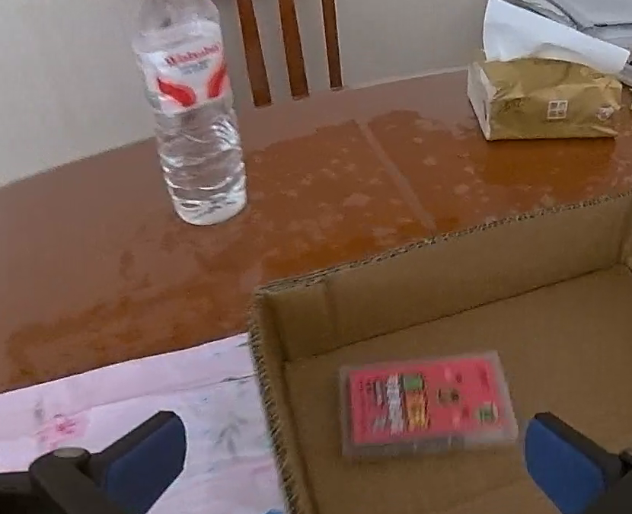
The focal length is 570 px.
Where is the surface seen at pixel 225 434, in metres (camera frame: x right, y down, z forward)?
(-0.051, 0.097, 0.300)

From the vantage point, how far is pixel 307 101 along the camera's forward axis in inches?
22.72

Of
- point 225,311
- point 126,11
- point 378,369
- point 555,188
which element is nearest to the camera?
point 378,369

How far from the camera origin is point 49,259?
0.442m

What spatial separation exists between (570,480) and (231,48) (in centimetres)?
111.8

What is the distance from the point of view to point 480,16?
124.8 cm

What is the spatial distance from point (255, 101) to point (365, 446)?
3.297ft

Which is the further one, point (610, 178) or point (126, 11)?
point (126, 11)

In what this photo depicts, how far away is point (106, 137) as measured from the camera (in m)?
1.187

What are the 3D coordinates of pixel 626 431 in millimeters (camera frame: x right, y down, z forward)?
(161, 90, 254)

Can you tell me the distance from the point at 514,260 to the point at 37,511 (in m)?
0.288

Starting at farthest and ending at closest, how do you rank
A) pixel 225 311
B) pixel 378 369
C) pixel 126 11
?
pixel 126 11 → pixel 225 311 → pixel 378 369

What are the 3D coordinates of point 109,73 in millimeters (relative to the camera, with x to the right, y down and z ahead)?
(-439, -388, 1102)

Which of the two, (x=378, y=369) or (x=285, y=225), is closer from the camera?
(x=378, y=369)

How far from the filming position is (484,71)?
47.3 cm

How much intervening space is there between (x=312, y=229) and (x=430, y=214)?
9.0 centimetres

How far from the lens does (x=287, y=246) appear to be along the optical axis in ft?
1.368

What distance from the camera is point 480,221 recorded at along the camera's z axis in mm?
412

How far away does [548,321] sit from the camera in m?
0.319

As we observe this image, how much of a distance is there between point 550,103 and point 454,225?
0.519 feet

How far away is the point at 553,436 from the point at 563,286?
0.803ft

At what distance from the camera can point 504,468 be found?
253 mm

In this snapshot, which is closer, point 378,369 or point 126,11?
point 378,369
